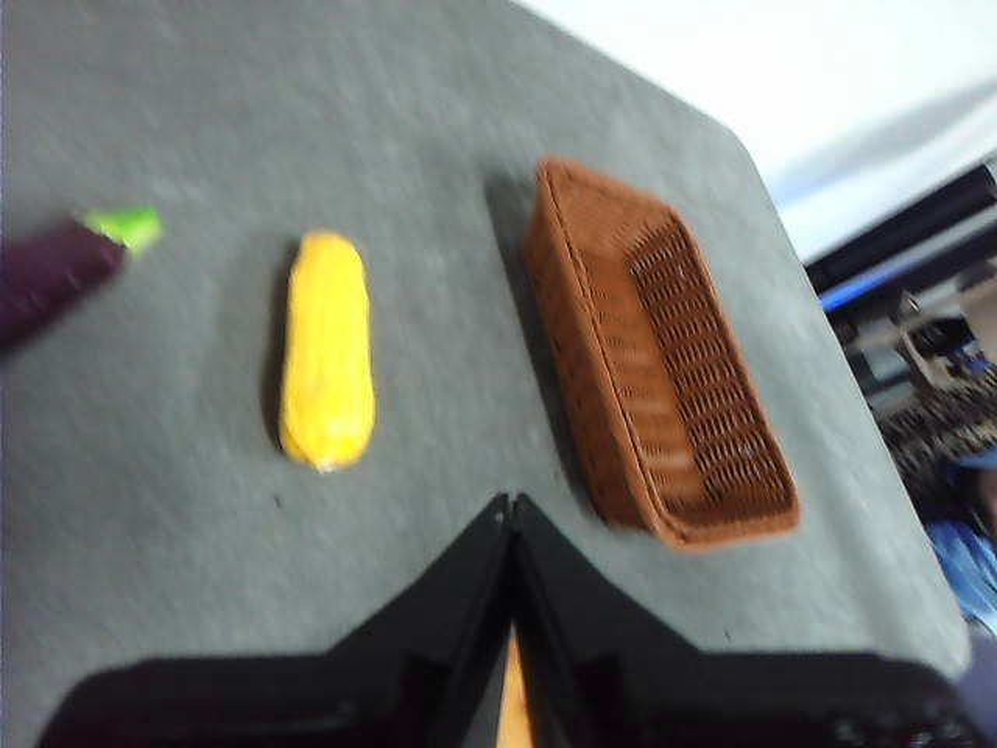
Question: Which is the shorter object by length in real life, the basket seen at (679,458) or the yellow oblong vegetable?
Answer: The yellow oblong vegetable

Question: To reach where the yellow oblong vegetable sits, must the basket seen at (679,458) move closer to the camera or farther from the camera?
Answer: Closer

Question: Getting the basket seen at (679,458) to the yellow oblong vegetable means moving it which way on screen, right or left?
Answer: Left

